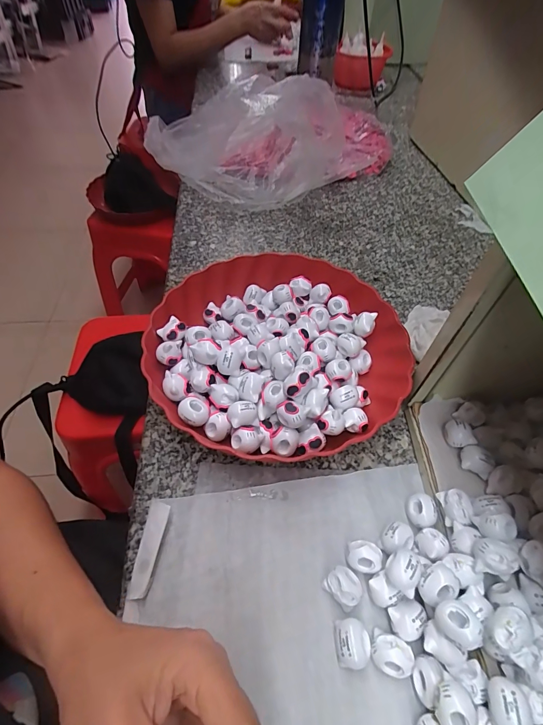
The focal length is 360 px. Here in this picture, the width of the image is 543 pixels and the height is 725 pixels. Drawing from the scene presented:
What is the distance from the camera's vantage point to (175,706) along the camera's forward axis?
17.2cm

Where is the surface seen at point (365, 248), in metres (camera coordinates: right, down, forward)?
(0.140, -0.171, 0.541)

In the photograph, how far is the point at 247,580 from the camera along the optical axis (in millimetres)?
257

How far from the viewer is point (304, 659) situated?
231mm

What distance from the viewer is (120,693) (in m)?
0.152

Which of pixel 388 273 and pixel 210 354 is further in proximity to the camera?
pixel 388 273

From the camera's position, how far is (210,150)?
22.48 inches

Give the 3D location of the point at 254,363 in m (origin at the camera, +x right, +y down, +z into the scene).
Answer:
(-0.016, 0.001, 0.339)

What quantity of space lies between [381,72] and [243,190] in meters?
1.029

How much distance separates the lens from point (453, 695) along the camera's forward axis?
0.657 feet

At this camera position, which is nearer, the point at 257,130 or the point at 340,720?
the point at 340,720

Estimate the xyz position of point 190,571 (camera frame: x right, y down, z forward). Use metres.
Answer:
(-0.058, 0.151, 0.261)

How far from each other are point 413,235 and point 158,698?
0.613 m

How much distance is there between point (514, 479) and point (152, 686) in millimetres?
274

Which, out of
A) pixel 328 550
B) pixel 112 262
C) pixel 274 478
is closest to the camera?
pixel 328 550

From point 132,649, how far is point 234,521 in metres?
0.120

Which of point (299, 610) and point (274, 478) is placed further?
point (274, 478)

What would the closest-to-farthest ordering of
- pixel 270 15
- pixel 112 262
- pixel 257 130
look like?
pixel 257 130
pixel 112 262
pixel 270 15

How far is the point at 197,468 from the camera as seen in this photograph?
31.1 centimetres

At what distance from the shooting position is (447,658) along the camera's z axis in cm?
21.9

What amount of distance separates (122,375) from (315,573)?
0.488m

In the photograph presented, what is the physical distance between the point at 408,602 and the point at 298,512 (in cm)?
9.4

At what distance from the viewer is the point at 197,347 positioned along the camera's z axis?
0.320 meters
